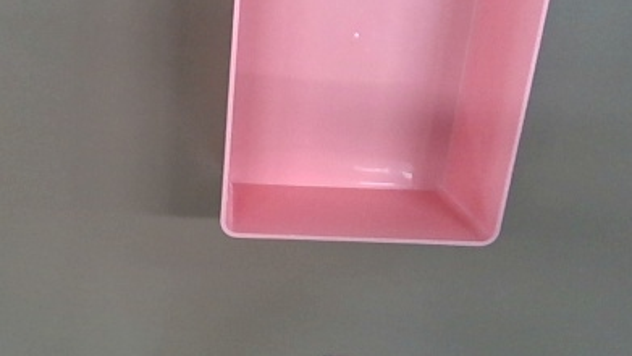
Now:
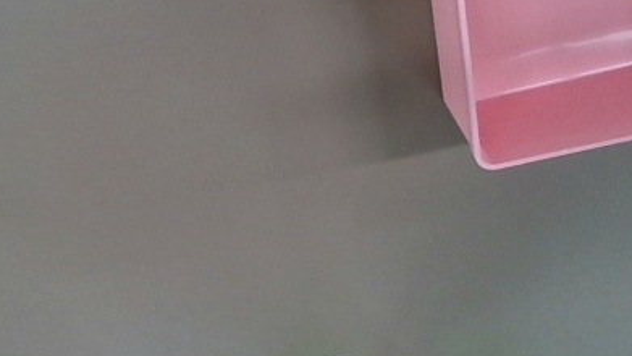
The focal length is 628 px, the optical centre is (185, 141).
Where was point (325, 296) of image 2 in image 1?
[87, 328]
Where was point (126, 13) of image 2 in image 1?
out of view
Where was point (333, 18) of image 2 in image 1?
[147, 78]
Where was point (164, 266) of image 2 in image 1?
out of view
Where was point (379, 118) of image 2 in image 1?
[167, 176]
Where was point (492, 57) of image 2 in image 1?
[270, 149]
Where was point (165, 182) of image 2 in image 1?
out of view
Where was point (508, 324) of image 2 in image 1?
out of view
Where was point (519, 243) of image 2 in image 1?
[264, 319]
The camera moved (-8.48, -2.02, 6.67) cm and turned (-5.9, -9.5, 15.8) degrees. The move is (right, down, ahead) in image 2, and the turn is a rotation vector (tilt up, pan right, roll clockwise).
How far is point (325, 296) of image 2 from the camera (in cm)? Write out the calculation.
In image 1: (87, 328)
Lens distortion: small
With the camera's turn undone = (87, 328) rotated by (5.9, 9.5, -15.8) degrees = (236, 264)
Disparity in x = 236 - 325 = -89 px
Pixels from centre = 236 - 185 = 51 px
Depth = (focal length * move right - pixels from centre * move ahead) / disparity = (628 * (-8.48) - 51 * 6.67) / (-89) = (-5325.44 - 340.17) / (-89) = -5665.61 / (-89) = 63.7 cm
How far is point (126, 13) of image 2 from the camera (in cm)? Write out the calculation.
In image 1: out of view, so can't triangulate
Depth by eye: about 52.4 cm
